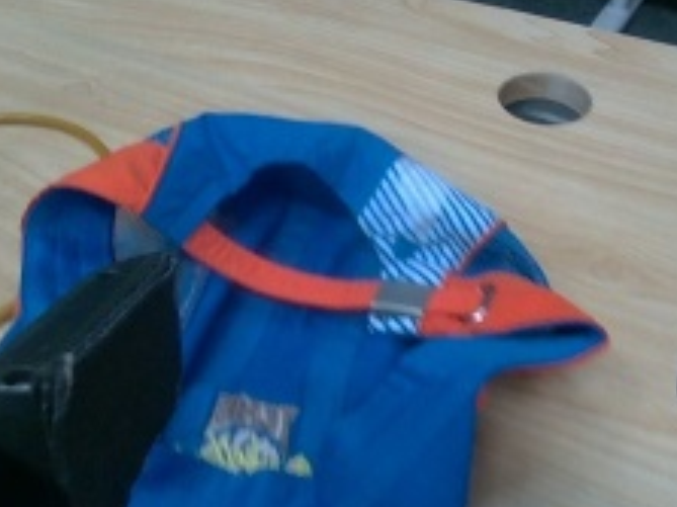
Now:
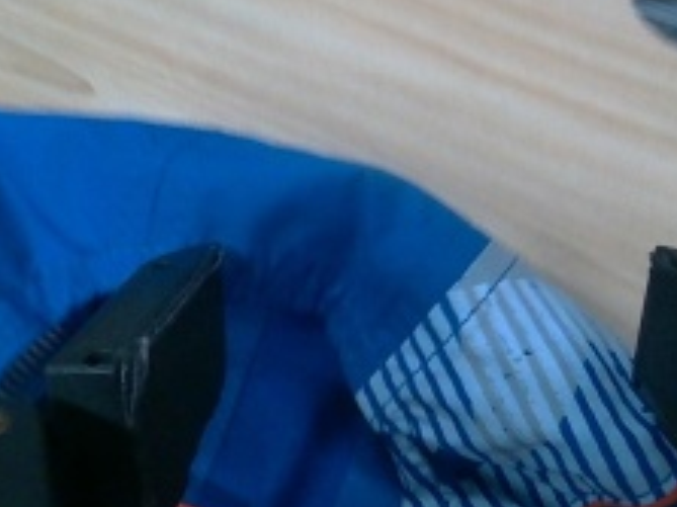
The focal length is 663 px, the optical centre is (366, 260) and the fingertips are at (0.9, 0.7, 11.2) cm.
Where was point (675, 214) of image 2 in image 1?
[511, 183]
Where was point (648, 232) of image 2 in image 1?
[497, 190]
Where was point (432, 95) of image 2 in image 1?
[398, 138]
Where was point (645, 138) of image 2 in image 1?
[500, 154]
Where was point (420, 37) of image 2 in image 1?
[392, 114]
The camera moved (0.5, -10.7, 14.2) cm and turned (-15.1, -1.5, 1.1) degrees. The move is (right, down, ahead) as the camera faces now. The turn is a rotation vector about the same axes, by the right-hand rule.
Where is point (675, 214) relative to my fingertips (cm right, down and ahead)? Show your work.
In image 1: (511, 183)
Lens distortion: small
Corrected for the turn = (511, 183) rotated by (15.1, 1.5, -1.1) degrees = (537, -9)
Parallax in y = -9 − 214 = -223 px
Pixels from centre = -9 − 260 = -269 px
Depth = (focal length × move down − pixels from centre × move ahead) ÷ parallax = (663 × (-10.7) − (-269) × 14.2) ÷ (-223) = (-7094.1 − (-3819.8)) ÷ (-223) = -3274.3 ÷ (-223) = 14.7 cm
Right of the camera = (x − centre x) × depth ÷ focal length = (675 − 366) × 14.7 ÷ 663 = 6.9 cm
Down from the camera = (y − centre y) × depth ÷ focal length = (214 − 260) × 14.7 ÷ 663 = -1.0 cm
From the fingertips = (right, down, depth) − fingertips = (6.9, -1.0, 14.7) − (0.9, 0.7, 11.2) = (6.0, -1.7, 3.5) cm
Between the fingers? no
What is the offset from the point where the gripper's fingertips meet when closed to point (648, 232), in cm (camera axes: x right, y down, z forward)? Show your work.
In image 1: (497, 190)
Lens distortion: small
Corrected for the turn = (497, 190) rotated by (15.1, 1.5, -1.1) degrees = (521, 0)
Parallax in y = 0 − 232 = -232 px
Pixels from centre = 0 − 260 = -260 px
Depth = (focal length × move down − pixels from centre × move ahead) ÷ parallax = (663 × (-10.7) − (-260) × 14.2) ÷ (-232) = (-7094.1 − (-3692)) ÷ (-232) = -3402.1 ÷ (-232) = 14.7 cm
Right of the camera = (x − centre x) × depth ÷ focal length = (648 − 366) × 14.7 ÷ 663 = 6.3 cm
Down from the camera = (y − centre y) × depth ÷ focal length = (232 − 260) × 14.7 ÷ 663 = -0.6 cm
From the fingertips = (right, down, depth) − fingertips = (6.3, -0.6, 14.7) − (0.9, 0.7, 11.2) = (5.4, -1.3, 3.5) cm
Between the fingers? no
